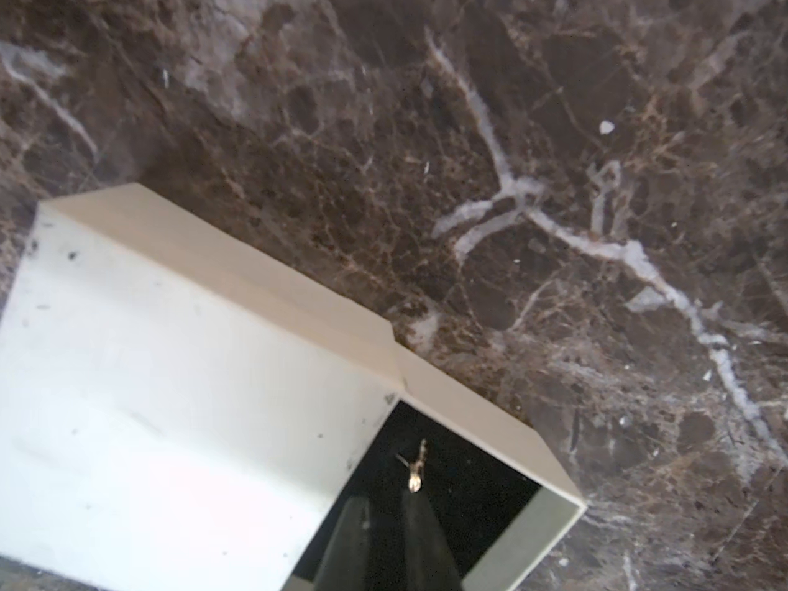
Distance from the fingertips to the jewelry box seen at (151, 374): 6 centimetres.
